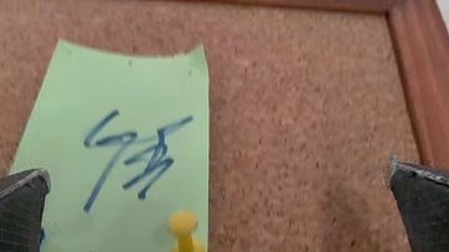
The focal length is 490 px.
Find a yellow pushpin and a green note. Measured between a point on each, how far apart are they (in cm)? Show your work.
Yellow pushpin: at (185, 240), depth ~ 11.1 cm
Green note: at (122, 160), depth ~ 13.5 cm
Difference in the image plane ~ 2.4 cm
Depth difference = 13.5 - 11.1 = 2.4 cm
Straight-line distance = sqrt(difference in the image plane**2 + depth difference**2) = sqrt(2.4**2 + 2.4**2) = 3.4 cm
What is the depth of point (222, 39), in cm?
17.0
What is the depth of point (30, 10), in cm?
18.2
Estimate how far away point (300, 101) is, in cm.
15.0
